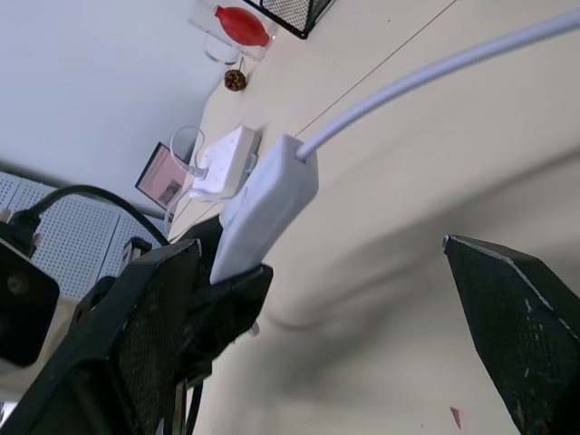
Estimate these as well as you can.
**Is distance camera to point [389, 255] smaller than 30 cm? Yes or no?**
Yes

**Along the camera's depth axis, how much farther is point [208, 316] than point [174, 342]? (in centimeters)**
3.7 cm

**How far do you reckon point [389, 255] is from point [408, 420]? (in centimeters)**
7.6 cm

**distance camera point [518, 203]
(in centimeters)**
13.8 cm

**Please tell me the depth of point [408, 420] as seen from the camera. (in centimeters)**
14.4 cm

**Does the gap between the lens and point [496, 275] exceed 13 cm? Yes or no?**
No

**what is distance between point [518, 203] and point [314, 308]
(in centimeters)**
13.0 cm

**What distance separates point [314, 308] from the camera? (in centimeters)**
22.6 cm

